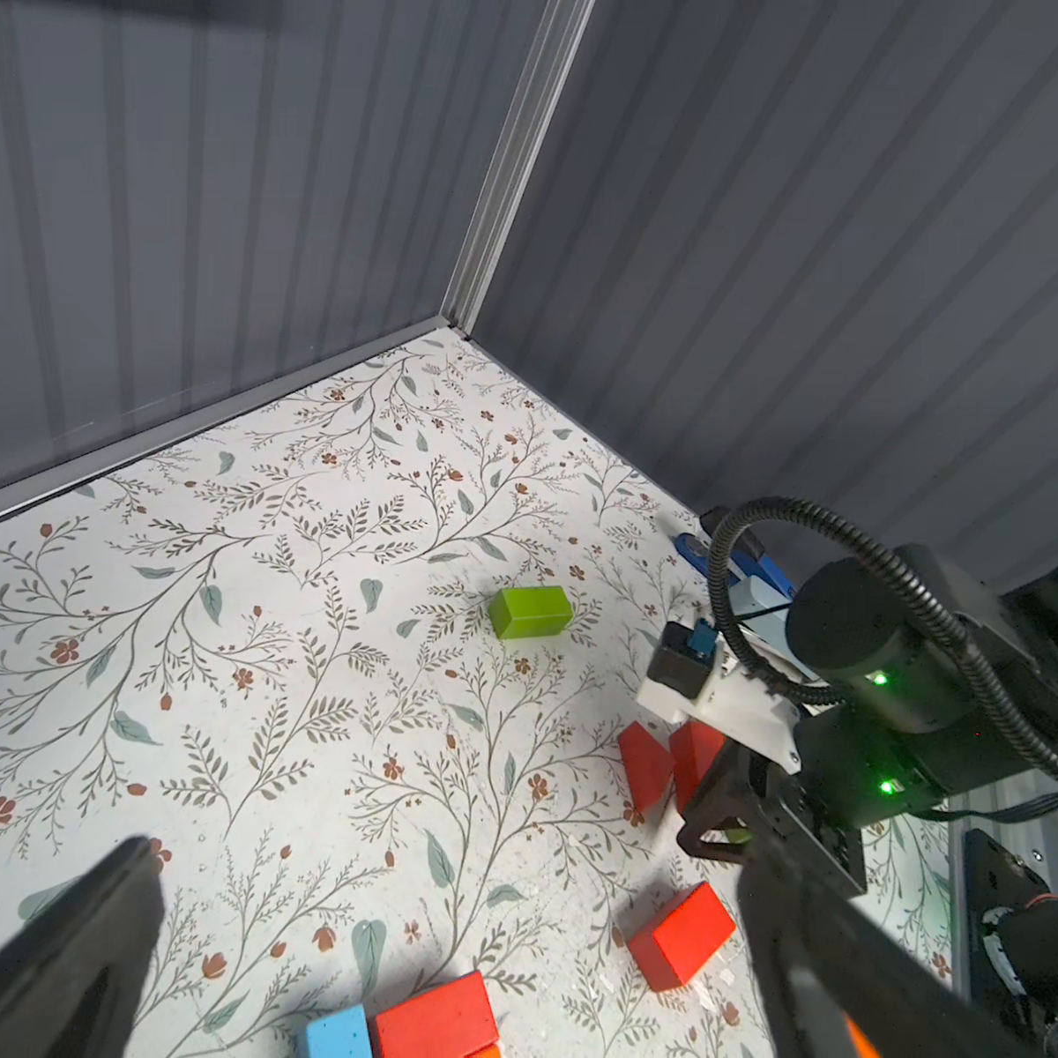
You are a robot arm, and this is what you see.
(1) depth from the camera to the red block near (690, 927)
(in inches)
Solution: approximately 14.1 inches
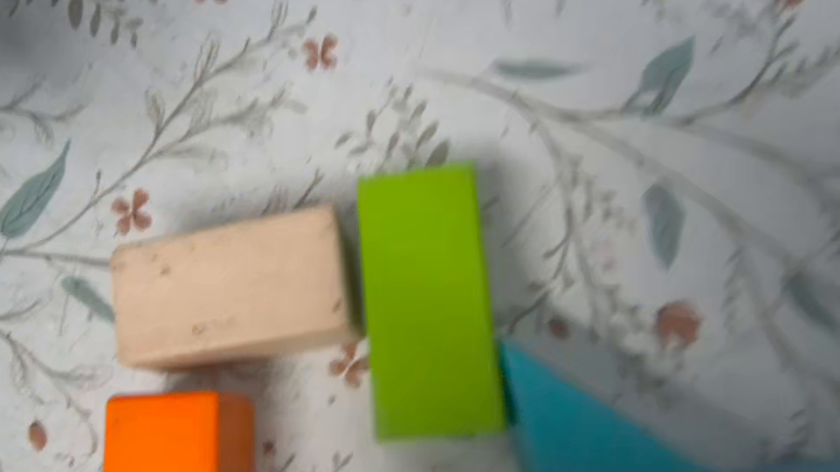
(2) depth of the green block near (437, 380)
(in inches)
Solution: approximately 5.3 inches
